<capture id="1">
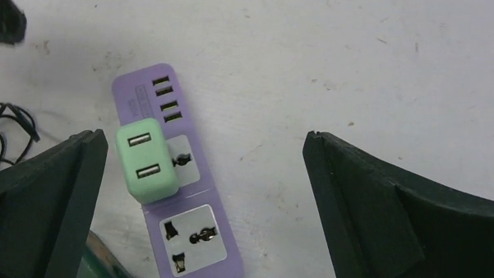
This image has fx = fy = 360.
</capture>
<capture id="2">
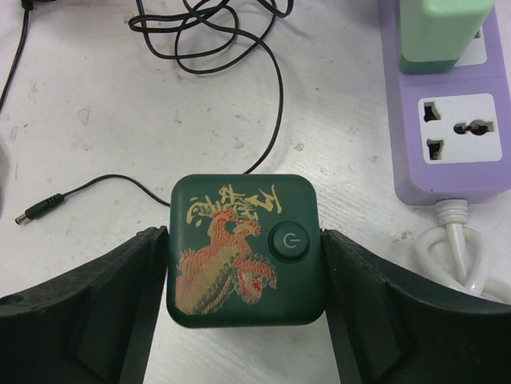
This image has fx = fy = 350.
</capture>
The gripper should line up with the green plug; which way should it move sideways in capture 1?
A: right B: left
B
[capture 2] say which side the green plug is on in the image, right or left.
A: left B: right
B
